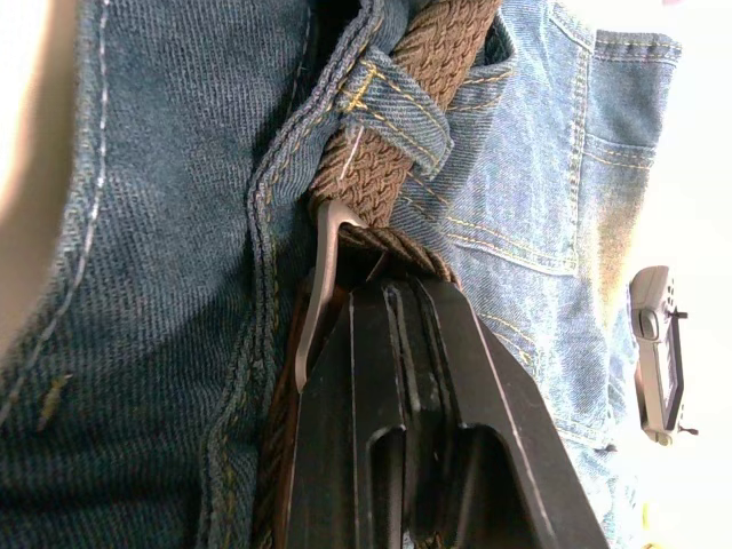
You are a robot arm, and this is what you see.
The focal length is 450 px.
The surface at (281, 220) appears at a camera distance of 89 mm.
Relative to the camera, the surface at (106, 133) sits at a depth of 66 mm.
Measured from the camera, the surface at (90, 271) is 64 mm away.
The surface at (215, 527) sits 74 mm from the camera.
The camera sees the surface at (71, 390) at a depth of 64 mm.
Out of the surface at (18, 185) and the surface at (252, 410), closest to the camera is the surface at (18, 185).
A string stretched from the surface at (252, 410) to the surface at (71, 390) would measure 30 mm.
